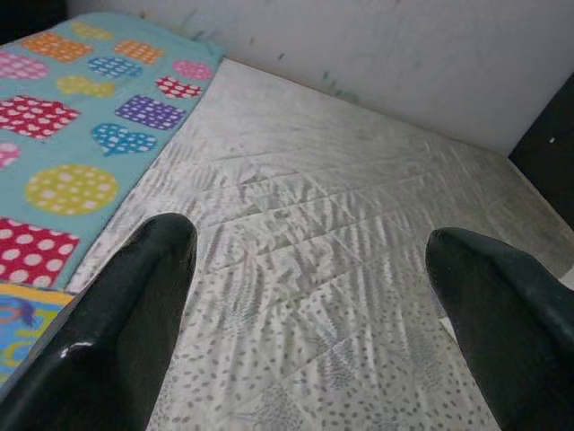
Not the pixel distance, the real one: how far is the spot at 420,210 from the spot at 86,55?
94 cm.
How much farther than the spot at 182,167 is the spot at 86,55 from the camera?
21 cm.
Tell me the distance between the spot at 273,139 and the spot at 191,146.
23 cm.
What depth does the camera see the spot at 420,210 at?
91 cm.
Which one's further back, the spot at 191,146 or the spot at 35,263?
The spot at 191,146.
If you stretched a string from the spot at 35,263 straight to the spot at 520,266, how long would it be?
55 cm.
